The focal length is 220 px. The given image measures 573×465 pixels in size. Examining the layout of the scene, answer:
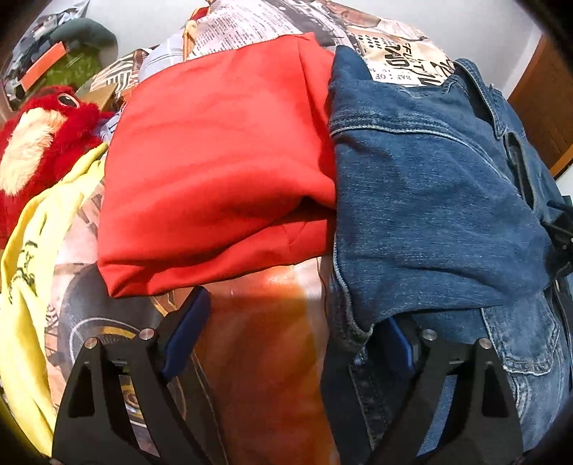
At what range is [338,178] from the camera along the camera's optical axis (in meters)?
0.112

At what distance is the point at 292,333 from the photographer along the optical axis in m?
0.113

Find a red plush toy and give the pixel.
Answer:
(32,143)

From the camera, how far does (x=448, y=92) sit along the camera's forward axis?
0.173 meters

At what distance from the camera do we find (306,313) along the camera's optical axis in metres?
0.122

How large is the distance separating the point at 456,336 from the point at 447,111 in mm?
219

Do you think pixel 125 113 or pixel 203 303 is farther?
pixel 125 113

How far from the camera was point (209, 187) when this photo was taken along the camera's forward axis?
10.2cm

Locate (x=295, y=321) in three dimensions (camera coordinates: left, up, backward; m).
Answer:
(-0.005, -0.052, -0.118)

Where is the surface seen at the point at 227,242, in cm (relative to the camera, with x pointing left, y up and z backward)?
(3.3, -0.6, -11.8)

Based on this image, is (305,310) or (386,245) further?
(305,310)

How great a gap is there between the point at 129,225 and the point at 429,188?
157 millimetres

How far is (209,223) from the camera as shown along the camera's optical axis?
108 millimetres

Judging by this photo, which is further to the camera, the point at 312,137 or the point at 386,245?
the point at 312,137

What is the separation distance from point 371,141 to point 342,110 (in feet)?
0.094

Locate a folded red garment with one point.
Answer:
[215, 161]

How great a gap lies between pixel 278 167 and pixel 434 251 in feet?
0.283

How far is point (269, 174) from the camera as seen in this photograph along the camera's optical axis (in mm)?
108

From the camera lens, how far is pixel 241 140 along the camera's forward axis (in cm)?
11.8

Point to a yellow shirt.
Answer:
(25, 286)
